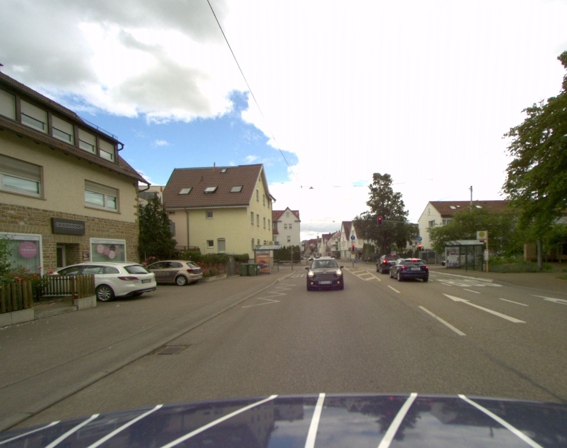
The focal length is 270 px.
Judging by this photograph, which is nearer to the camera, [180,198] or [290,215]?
[180,198]

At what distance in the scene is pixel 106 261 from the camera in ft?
57.3

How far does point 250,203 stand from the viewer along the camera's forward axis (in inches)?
1136

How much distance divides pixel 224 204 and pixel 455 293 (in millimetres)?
23164

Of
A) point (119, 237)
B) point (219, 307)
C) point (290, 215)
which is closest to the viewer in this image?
point (219, 307)

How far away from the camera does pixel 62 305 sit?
9.93 metres

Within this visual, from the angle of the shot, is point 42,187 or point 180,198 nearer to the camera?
point 42,187

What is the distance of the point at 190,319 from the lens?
7.98 metres

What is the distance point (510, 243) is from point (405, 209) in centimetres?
3114

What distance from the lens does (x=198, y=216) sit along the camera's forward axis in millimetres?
30259

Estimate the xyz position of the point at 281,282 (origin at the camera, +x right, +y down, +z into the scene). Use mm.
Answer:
(-38, 4181, 19338)

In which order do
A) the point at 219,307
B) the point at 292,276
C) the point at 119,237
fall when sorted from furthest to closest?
the point at 292,276, the point at 119,237, the point at 219,307

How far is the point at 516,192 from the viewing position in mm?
16689

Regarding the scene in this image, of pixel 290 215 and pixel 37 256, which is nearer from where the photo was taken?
pixel 37 256

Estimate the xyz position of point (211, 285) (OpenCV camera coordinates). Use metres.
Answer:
(-4.21, 3.79, 16.91)

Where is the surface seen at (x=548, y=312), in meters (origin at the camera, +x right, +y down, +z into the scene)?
(8.10, 2.64, 6.95)

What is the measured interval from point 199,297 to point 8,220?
26.1 ft

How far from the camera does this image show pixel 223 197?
3029 centimetres

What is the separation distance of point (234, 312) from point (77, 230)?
11.1m

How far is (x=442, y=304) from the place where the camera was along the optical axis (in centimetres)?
856

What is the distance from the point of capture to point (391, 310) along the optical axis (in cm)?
801

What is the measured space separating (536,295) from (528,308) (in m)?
4.12

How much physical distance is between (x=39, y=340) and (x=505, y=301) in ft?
45.2
